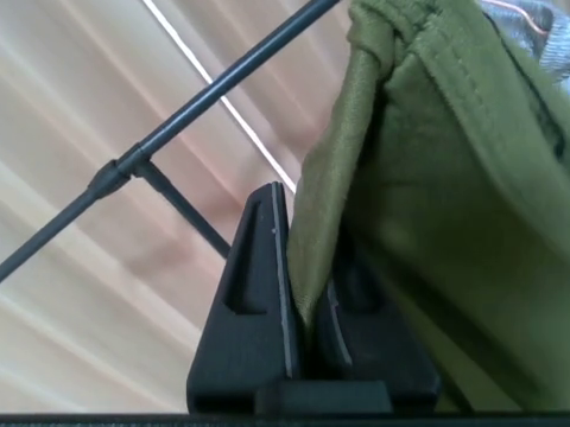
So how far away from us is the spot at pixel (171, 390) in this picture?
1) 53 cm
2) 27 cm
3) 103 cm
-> 3
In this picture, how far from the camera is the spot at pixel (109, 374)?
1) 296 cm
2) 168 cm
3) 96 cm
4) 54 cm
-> 3
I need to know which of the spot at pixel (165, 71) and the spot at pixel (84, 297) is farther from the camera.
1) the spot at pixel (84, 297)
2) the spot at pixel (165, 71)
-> 1
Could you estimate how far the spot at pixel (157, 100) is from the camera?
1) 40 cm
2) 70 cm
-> 2
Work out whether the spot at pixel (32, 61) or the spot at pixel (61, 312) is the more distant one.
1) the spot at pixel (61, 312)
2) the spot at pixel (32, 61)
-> 1
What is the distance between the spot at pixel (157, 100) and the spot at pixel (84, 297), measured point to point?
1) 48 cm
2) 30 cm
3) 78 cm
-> 1
